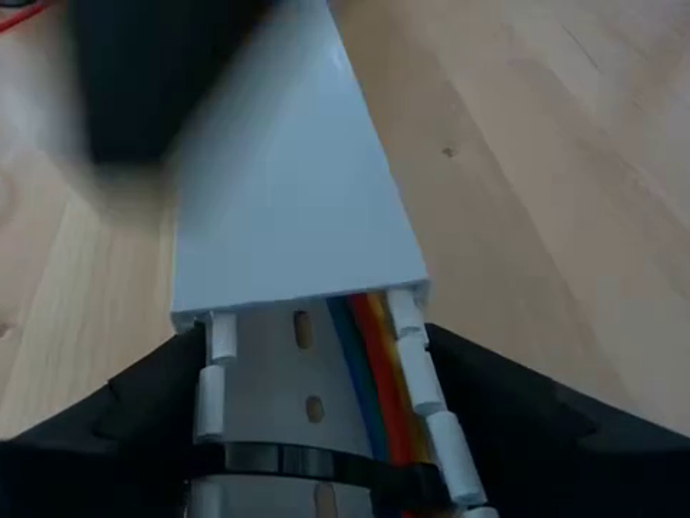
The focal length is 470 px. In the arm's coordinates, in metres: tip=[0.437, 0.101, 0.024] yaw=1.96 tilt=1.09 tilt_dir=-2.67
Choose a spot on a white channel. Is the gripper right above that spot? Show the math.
White channel: at (289, 187)
Where the gripper would land: (321, 344)
Offset right in the picture ≈ -0.004 m
Offset up in the picture ≈ 0.032 m
Picture right, in the arm's axes = (cos(yaw), sin(yaw)) = (cos(1.96), sin(1.96)) = (-0.379, 0.925)
Picture up, in the arm's axes = (-sin(yaw), cos(yaw)) = (-0.925, -0.379)
Move = offset right × picture right + offset up × picture up = -0.004 × (-0.379, 0.925) + 0.032 × (-0.925, -0.379) = (-0.028, -0.016) m
Goal = tip + move = (0.437, 0.101) + (-0.028, -0.016) = (0.409, 0.085) m
Length of the move = √((-0.028)² + (-0.016)²) = 0.032 m
Lined up (within 0.02 m)? 0.032 ≥ 0.02, so no
